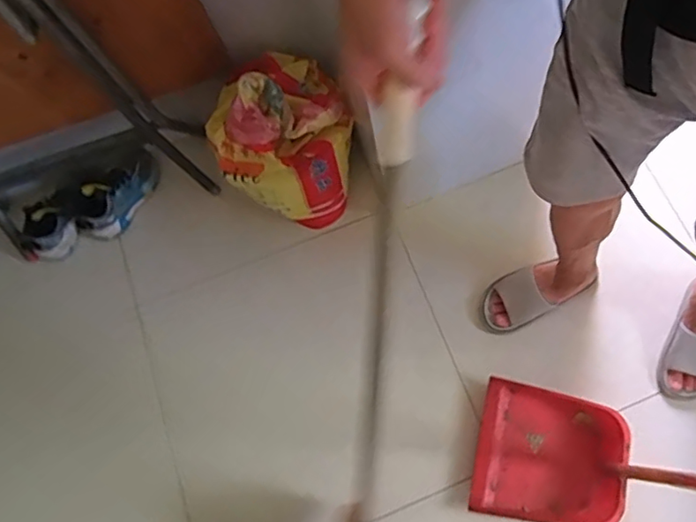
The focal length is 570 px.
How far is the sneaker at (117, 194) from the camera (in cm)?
127.7
